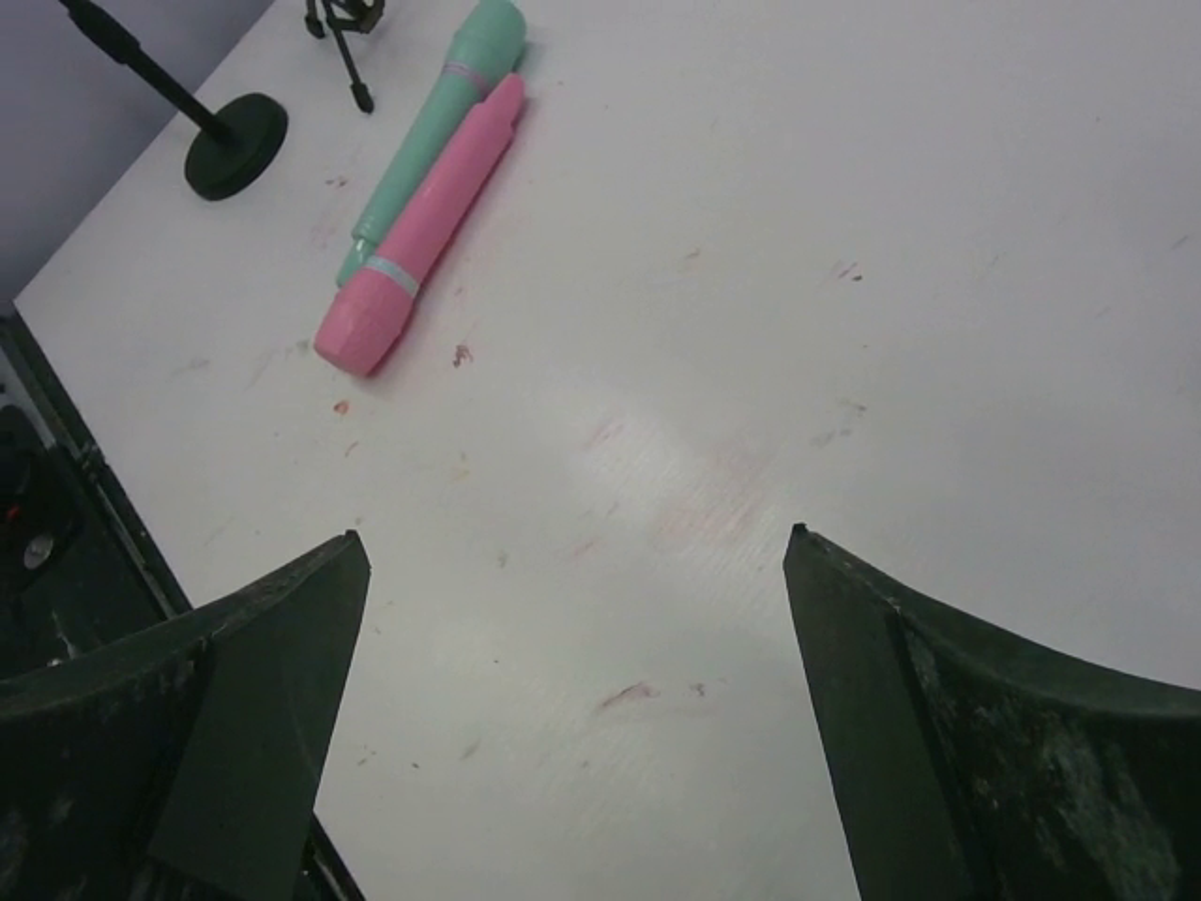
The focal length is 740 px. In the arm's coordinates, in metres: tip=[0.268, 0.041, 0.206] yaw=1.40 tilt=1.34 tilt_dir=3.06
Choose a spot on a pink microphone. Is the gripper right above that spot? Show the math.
Pink microphone: at (364, 320)
Spot straight below the gripper: (768, 683)
Error right in the image ≈ -0.215 m
Error up in the image ≈ 0.225 m
Image right, in the arm's axes = (cos(yaw), sin(yaw)) = (cos(1.40), sin(1.40)) = (0.170, 0.985)
Image up, in the arm's axes = (-sin(yaw), cos(yaw)) = (-0.985, 0.170)
Move = error right × image right + error up × image up = -0.215 × (0.170, 0.985) + 0.225 × (-0.985, 0.170) = (-0.258, -0.174) m
Goal = tip + move = (0.268, 0.041) + (-0.258, -0.174) = (0.010, -0.133) m
Distance to move = √((-0.258)² + (-0.174)²) = 0.311 m
Lined up (within 0.02 m)? 0.311 ≥ 0.02, so no
